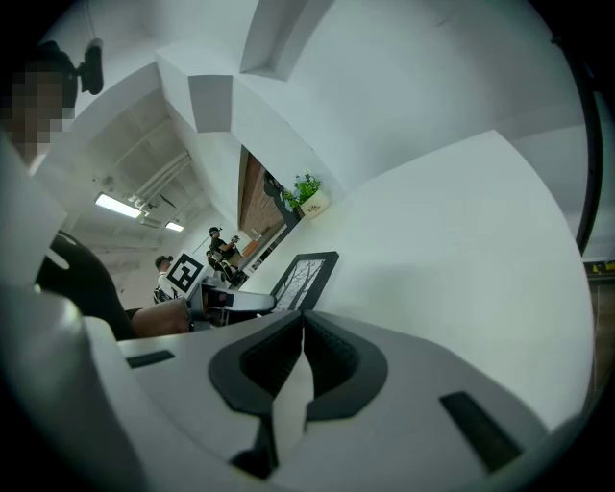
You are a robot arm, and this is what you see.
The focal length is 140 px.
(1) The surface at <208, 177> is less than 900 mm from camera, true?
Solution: No
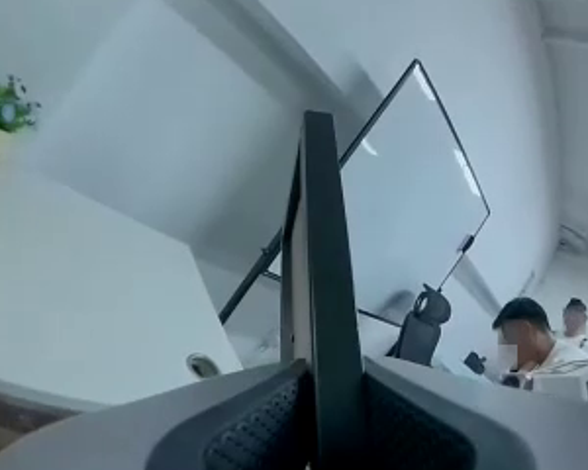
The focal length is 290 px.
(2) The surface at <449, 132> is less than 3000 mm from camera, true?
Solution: Yes
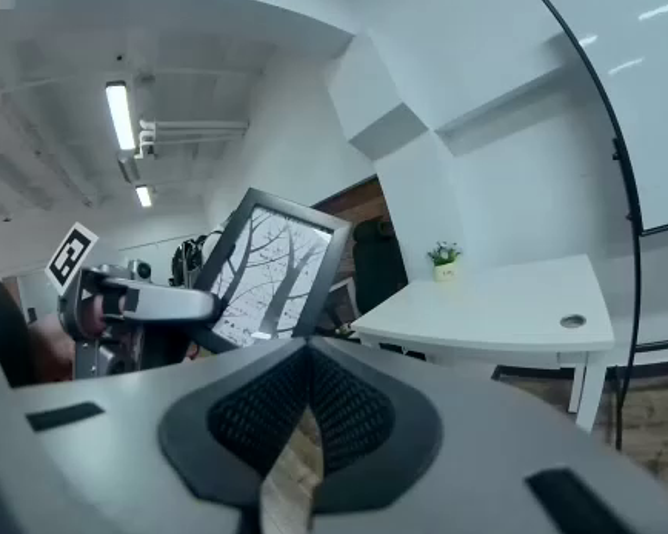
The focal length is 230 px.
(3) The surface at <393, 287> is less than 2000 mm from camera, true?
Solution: Yes
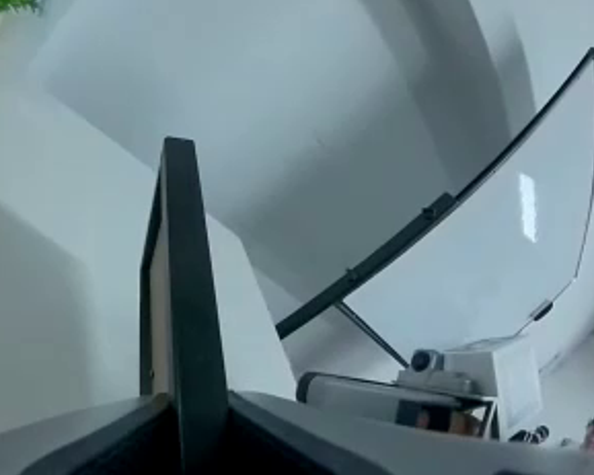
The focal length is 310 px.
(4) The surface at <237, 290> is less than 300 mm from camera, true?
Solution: No
